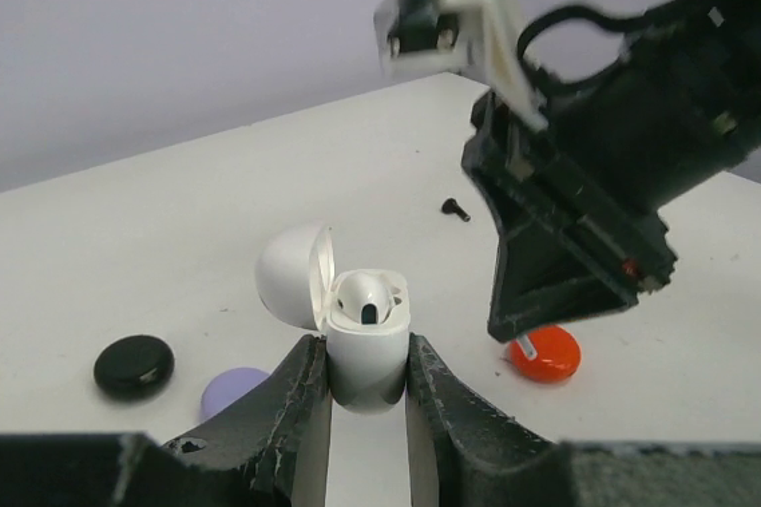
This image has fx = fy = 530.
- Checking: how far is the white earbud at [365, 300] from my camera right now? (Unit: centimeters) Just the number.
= 12.7
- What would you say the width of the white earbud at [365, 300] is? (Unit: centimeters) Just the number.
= 1.3
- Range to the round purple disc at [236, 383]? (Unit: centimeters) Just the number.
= 32.5
